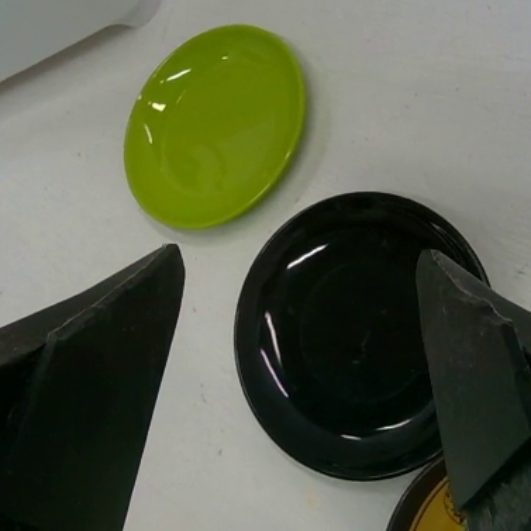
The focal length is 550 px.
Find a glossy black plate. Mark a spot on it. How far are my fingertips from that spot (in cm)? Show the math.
Where the fingertips would meet: pixel (298, 263), depth: about 14.9 cm
Glossy black plate: pixel (331, 365), depth: about 30.4 cm
Forward = object depth - fingertip depth = 30.4 - 14.9 = 15.5 cm
Right of the fingertips: about 1.2 cm
Down from the fingertips: about 7.4 cm
Total distance = sqrt(forward^2 + right^2 + down^2) = sqrt(15.5^2 + 1.2^2 + 7.4^2) = 17.2 cm
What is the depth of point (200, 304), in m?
0.36
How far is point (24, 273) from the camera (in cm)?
44.7
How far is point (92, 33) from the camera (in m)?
0.46
